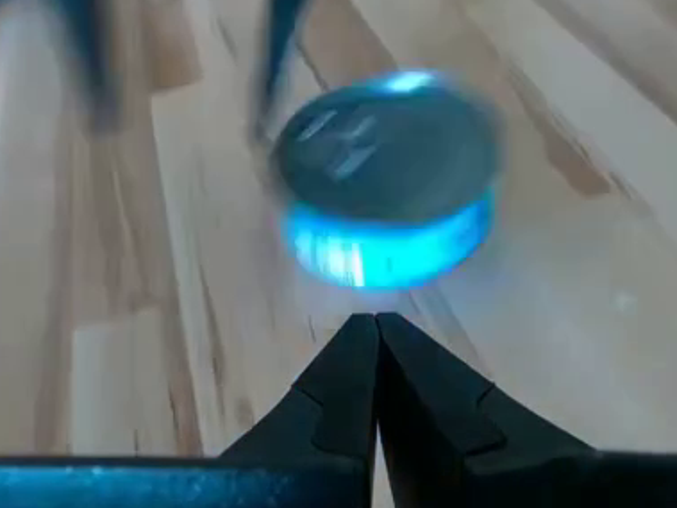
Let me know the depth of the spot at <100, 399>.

20.5 cm

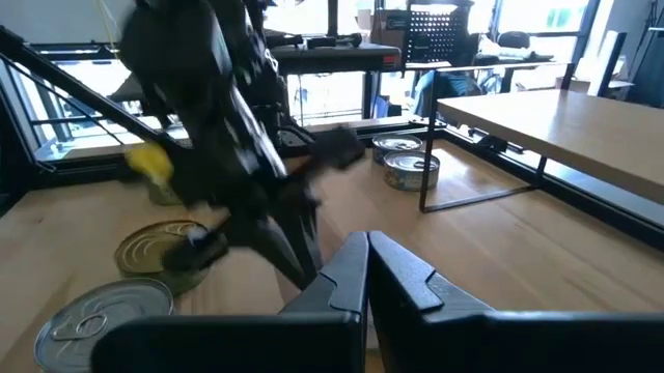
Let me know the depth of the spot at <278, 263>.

24.8 cm

